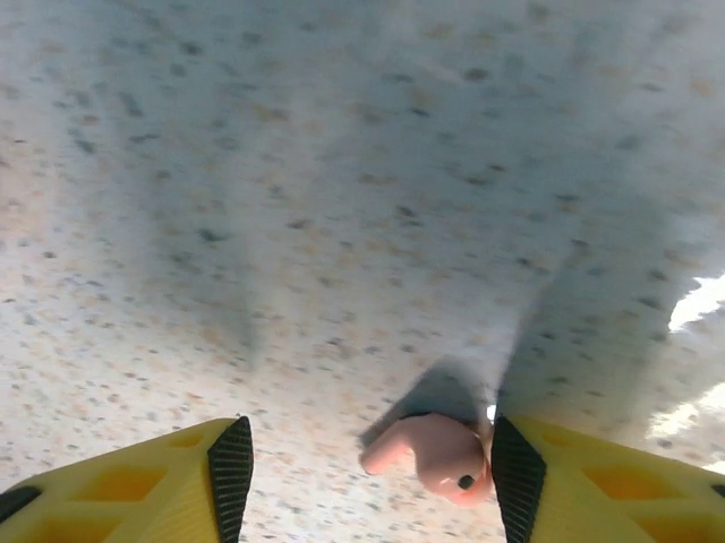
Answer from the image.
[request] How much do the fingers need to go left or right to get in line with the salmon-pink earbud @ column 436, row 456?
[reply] Looks like 1.4 cm right.
